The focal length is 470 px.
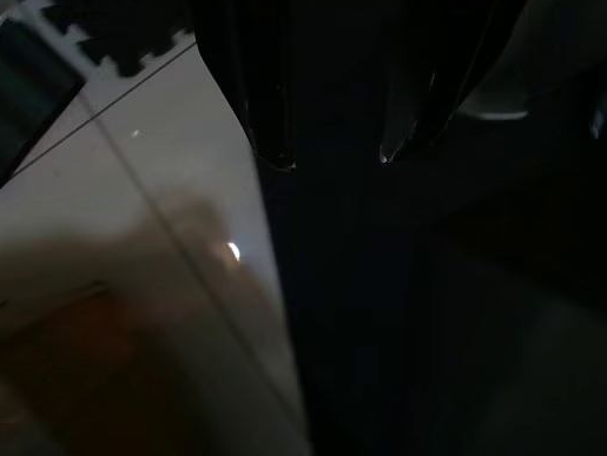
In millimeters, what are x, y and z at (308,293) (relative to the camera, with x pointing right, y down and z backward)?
(6, 88, -618)

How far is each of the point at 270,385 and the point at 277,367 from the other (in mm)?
29

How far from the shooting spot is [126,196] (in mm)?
620

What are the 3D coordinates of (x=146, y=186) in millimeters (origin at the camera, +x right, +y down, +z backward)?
(-210, -55, -618)

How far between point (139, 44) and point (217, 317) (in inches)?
14.59

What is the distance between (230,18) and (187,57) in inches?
23.24

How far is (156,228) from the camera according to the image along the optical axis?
62.2 cm

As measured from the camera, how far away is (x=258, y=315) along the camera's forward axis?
626 mm

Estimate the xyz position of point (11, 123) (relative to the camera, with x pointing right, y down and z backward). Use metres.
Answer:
(-0.383, -0.137, -0.597)

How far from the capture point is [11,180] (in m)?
0.624

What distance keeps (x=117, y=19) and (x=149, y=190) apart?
0.212 meters

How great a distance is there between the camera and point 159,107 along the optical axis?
23.99 inches

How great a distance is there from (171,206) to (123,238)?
0.264ft

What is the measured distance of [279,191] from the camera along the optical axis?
608mm

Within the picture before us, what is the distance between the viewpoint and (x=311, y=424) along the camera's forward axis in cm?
63.8

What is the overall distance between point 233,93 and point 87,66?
62.5 cm

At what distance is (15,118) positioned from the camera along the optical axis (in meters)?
0.596

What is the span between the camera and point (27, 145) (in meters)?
0.607
